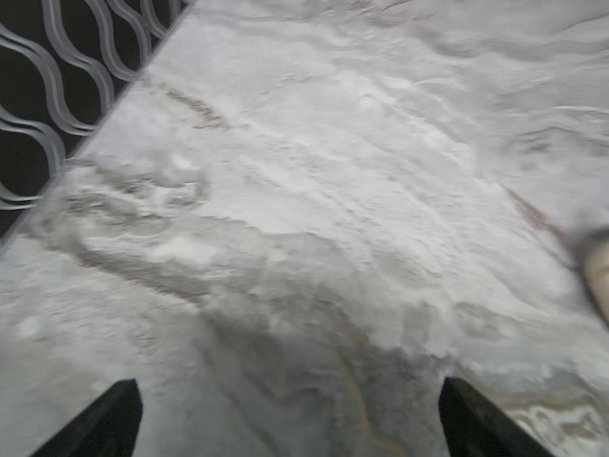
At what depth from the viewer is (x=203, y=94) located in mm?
241

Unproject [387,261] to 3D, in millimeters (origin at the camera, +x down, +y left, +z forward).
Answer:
(15, -41, 161)

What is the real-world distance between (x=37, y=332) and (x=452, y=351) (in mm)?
196

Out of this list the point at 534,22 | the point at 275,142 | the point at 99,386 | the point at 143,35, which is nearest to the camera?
the point at 99,386

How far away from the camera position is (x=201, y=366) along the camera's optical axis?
140mm

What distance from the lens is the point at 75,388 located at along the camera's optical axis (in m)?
0.14

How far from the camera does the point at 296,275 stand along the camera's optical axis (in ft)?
0.53

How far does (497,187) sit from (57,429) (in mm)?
240

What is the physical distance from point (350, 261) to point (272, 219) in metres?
0.05

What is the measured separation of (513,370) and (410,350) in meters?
0.04

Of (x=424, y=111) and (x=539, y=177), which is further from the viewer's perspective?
(x=424, y=111)

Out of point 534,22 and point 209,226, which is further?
point 534,22

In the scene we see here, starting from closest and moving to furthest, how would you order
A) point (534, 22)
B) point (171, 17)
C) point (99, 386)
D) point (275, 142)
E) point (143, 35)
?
point (99, 386) → point (275, 142) → point (534, 22) → point (143, 35) → point (171, 17)

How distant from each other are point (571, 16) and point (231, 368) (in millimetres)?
355

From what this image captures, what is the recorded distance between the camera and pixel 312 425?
12.7 centimetres

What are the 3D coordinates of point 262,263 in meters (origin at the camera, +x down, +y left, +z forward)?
(0.017, 0.022, 0.164)

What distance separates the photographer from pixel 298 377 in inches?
5.35

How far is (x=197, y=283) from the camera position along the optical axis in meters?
0.16

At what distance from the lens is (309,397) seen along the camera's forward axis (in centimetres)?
13.2

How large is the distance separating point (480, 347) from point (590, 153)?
135 mm

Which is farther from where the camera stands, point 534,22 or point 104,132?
point 534,22

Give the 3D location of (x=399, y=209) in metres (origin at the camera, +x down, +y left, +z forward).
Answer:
(-0.010, -0.053, 0.176)

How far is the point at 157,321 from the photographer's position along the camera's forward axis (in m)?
0.15
